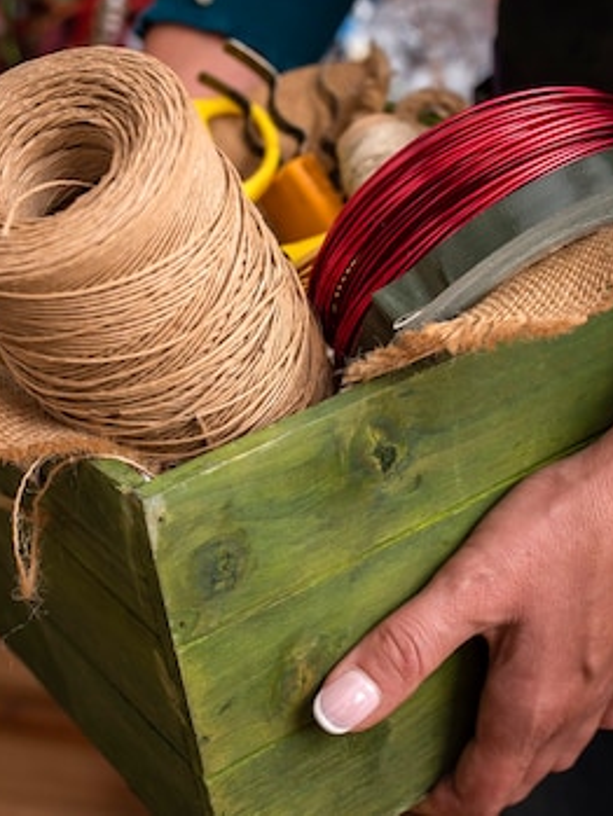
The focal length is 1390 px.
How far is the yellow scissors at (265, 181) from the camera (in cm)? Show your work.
Edges: (203, 97), (310, 263)
Actual size across the view ≈ 10.7 cm
Size in pixels = √((310 - 203)² + (263 - 97)²) = 197 px
Distance from the camera = focal length · actual size / size in pixels = 1390 · 10.7 / 197 = 75.5 cm
